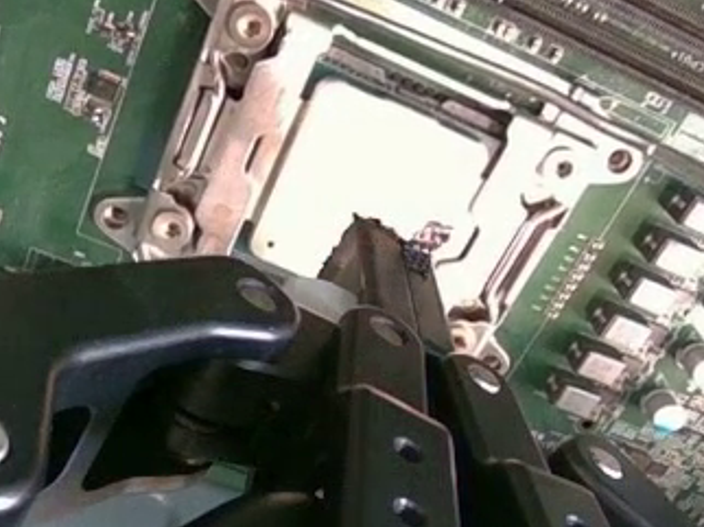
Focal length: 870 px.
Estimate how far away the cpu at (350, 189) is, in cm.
18.6
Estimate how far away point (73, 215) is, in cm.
19.2
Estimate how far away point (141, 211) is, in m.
0.19
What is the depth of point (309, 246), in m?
0.19
